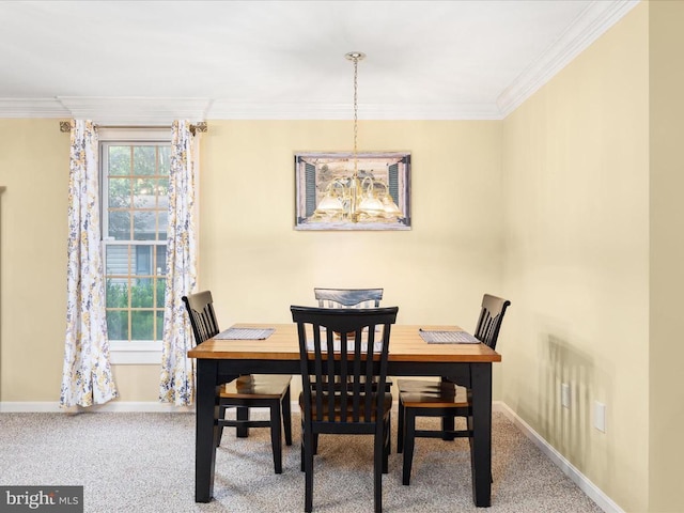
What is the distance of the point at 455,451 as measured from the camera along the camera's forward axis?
3.30 meters

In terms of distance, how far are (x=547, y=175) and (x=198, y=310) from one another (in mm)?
2425

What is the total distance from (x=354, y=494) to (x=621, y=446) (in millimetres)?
1371

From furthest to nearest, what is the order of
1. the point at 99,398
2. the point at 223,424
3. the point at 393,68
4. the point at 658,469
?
the point at 99,398 > the point at 393,68 > the point at 223,424 > the point at 658,469

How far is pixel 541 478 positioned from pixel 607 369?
0.86 meters

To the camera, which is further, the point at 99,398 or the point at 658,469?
the point at 99,398

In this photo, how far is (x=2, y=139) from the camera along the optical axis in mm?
4168

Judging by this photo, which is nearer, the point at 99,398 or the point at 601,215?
the point at 601,215

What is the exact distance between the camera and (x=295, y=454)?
322 cm

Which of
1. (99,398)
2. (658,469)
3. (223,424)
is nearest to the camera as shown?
(658,469)

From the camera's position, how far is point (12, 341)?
418 centimetres

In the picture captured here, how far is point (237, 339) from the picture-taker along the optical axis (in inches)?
113

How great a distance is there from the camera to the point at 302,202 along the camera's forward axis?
419cm

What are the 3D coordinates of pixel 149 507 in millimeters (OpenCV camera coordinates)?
(-1000, 1299, 2555)

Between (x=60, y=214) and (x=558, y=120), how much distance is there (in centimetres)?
392

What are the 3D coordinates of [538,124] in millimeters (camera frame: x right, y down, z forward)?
(1368, -921, 3438)

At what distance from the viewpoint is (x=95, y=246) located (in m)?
4.06

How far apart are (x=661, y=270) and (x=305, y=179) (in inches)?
108

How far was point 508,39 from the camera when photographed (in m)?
2.94

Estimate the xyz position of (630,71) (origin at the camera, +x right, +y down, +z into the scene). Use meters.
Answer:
(1.35, -0.87, 2.30)

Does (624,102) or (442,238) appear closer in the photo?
(624,102)

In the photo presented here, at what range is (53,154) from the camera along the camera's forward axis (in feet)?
13.7

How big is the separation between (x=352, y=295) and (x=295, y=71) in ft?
5.39
